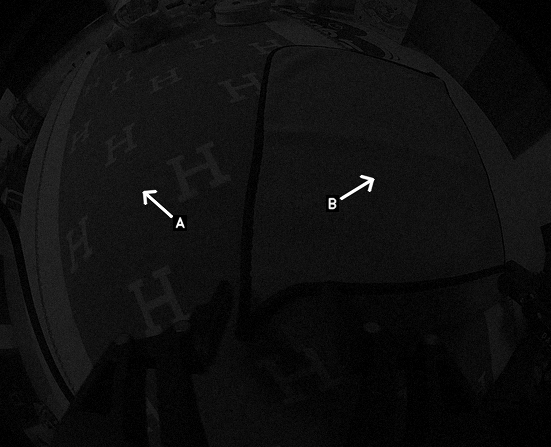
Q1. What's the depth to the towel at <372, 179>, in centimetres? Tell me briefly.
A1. Roughly 15.2 cm.

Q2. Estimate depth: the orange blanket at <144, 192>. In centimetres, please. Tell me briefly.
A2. About 15.7 cm.

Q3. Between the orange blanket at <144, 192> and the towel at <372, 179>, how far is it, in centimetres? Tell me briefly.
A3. I get 19.1 cm.

